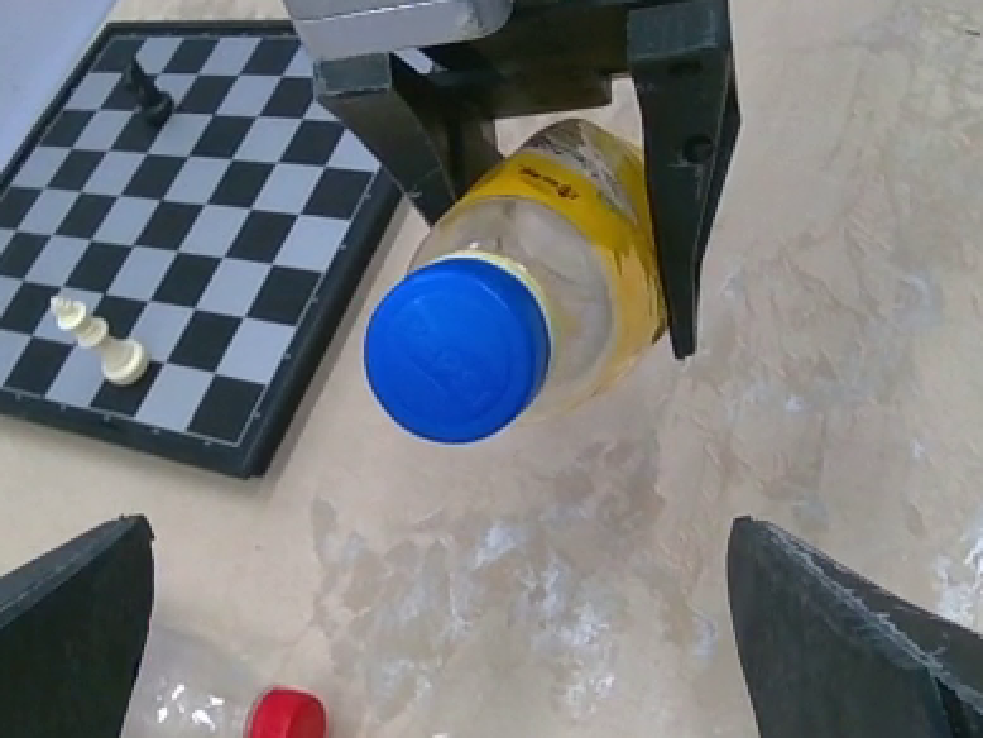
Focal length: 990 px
Q: If a gripper meant to grasp the rightmost of the blue cap at pixel column 456, row 350 or the red cap at pixel column 286, row 736 in the image slipped onto the other one, which did it end up grasping?
A: The red cap
Q: If the camera panned left, would the red cap at pixel column 286, row 736's distance from the centre of the view grow?
A: No
Q: Suppose a cable pulls the red cap at pixel column 286, row 736 and the blue cap at pixel column 456, row 350 toward the lens at the same speed. Does the blue cap at pixel column 456, row 350 arrive first?
A: Yes
Q: Scanning the photo from top to bottom, which of the red cap at pixel column 286, row 736 or the blue cap at pixel column 456, row 350 would you reach last?
A: The red cap
Q: Which wording, farther from or closer to, turns 'the blue cap at pixel column 456, row 350 is ___ the lens than the red cap at pixel column 286, row 736' into an incorrect statement?
A: Farther from
